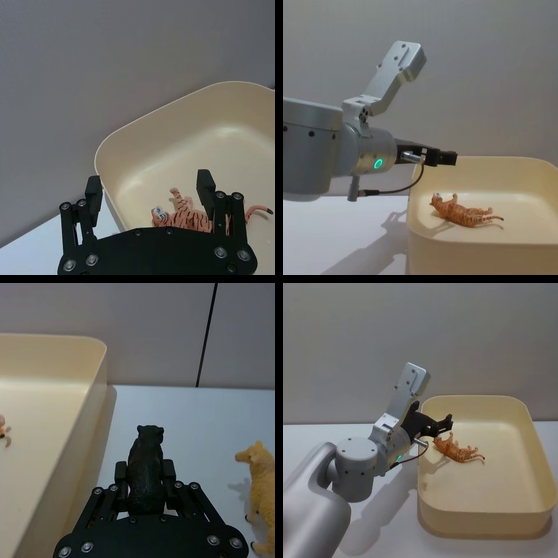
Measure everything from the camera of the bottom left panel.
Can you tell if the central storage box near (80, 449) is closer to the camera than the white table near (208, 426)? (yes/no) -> Yes
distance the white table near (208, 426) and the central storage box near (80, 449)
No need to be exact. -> Approx. 19 cm
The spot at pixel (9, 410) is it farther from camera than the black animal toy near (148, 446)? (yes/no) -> Yes
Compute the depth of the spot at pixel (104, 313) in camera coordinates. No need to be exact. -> Approx. 33 cm
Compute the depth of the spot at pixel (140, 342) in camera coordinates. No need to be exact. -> Approx. 36 cm
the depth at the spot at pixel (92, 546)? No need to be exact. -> Approx. 10 cm
